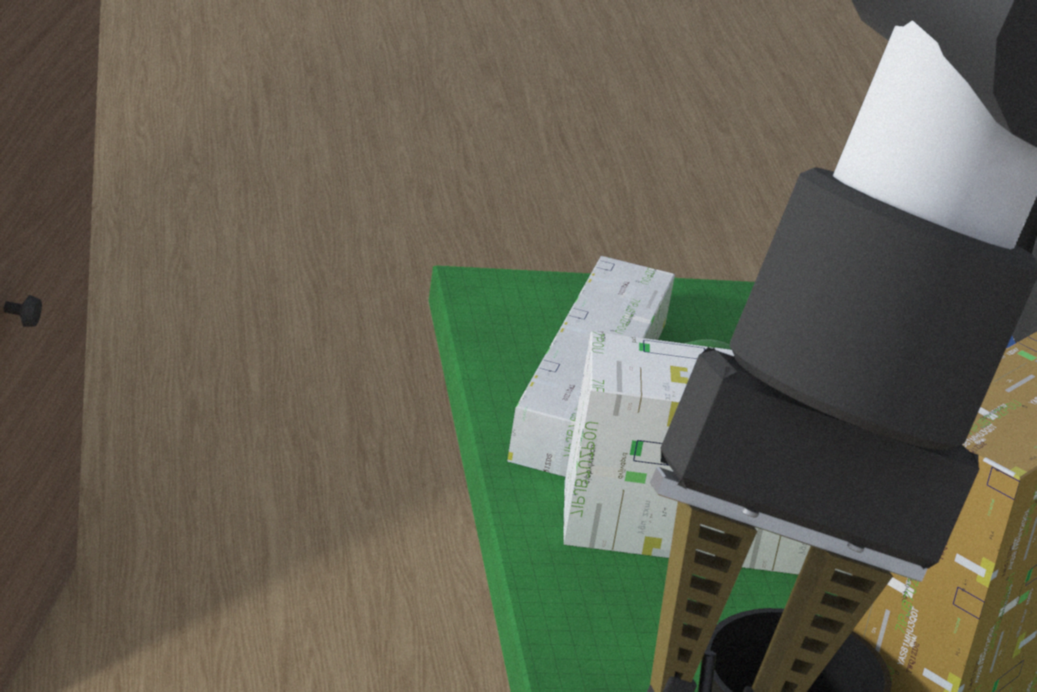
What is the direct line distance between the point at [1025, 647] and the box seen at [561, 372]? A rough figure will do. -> Roughly 15 inches.
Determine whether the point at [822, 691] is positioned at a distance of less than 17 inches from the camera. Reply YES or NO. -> NO.
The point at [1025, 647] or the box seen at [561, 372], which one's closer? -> The point at [1025, 647].
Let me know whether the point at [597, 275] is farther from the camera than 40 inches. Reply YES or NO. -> YES.
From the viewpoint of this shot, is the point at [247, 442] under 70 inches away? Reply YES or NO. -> NO.
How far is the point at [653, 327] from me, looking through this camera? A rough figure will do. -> Roughly 55 inches.
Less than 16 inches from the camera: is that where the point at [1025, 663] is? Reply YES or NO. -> NO.
